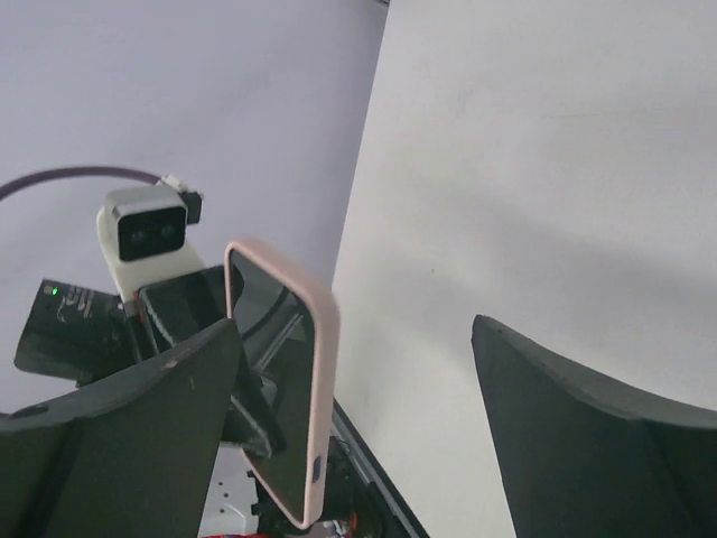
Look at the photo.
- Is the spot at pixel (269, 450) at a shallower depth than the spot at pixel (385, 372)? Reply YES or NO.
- YES
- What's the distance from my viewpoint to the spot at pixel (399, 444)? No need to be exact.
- 541 mm
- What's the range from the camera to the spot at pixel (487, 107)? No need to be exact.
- 459 mm
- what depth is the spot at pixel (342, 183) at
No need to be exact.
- 834 mm
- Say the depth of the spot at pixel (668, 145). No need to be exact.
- 291 mm
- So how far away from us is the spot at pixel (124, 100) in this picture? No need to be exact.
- 658 mm
